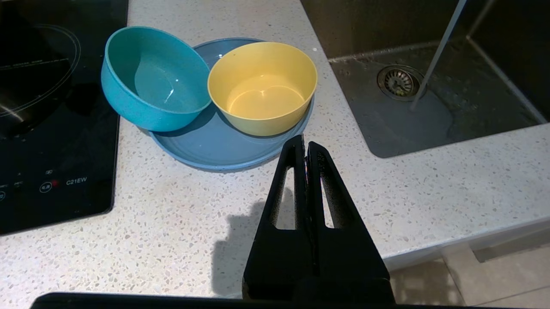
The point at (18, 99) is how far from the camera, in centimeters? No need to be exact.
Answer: around 36cm
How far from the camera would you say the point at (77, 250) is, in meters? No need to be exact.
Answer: around 0.27m
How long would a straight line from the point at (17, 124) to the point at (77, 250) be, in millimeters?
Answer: around 195mm
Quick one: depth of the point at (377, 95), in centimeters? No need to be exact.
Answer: around 58cm
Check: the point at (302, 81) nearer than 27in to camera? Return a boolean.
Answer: true
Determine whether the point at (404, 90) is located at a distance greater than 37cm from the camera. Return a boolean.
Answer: true
